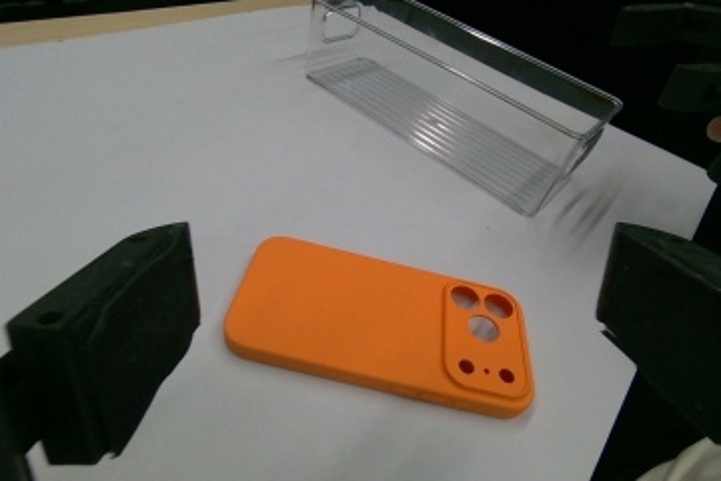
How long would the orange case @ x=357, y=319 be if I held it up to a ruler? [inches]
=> Roughly 6.0 inches
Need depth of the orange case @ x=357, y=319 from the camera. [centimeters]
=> Roughly 22.0 centimeters
